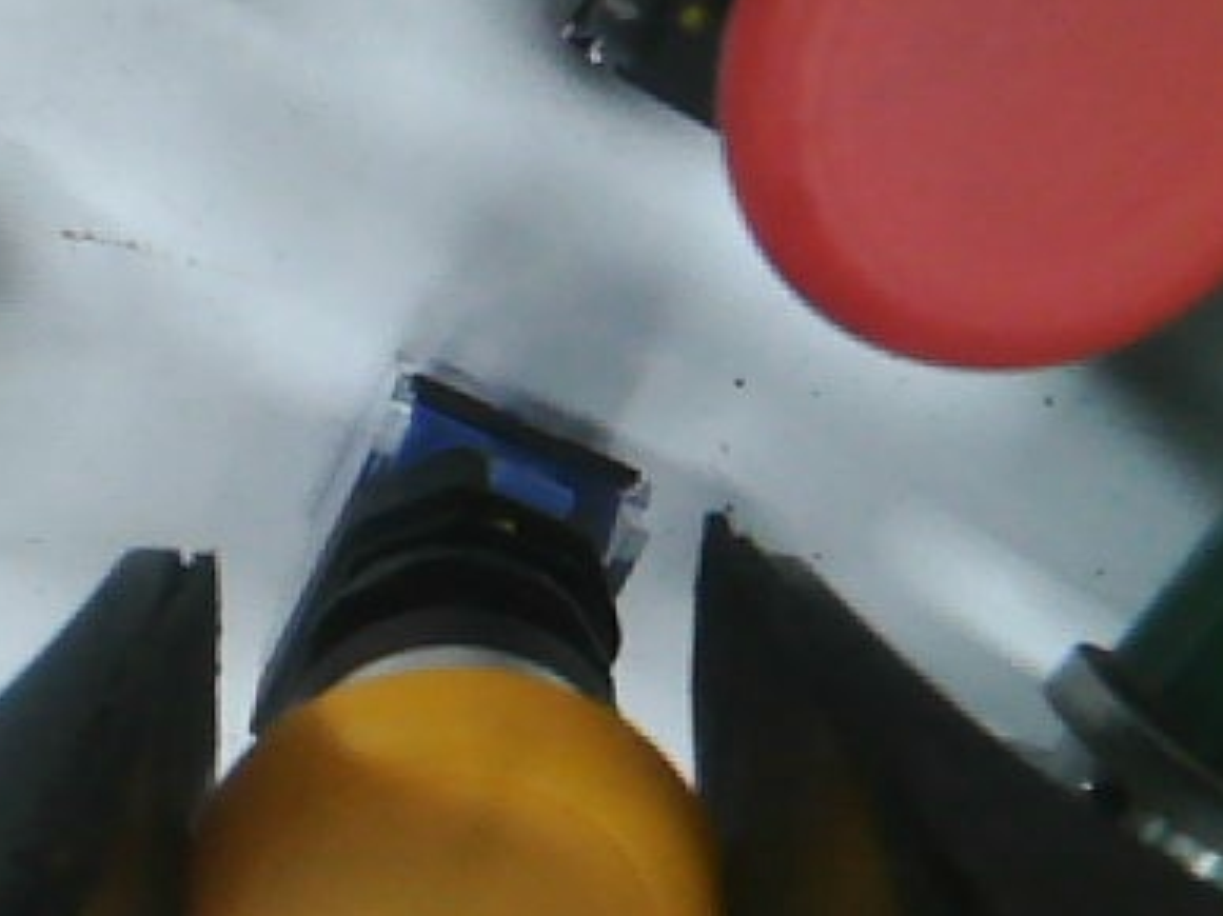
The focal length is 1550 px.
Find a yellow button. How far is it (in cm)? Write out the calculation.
Position in the image: (450, 895)
Edge pixels: (191, 900), (715, 900)
Size in the image = 715 - 191 = 524 px
Actual size: about 3.7 cm
Distance from the camera = focal length * actual size / size in the image = 1550 * 3.7 / 524 = 10.9 cm
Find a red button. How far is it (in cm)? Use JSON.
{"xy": [1034, 48], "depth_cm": 9.5}
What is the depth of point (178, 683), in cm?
11.1
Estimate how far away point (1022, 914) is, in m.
0.07
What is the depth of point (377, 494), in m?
0.16
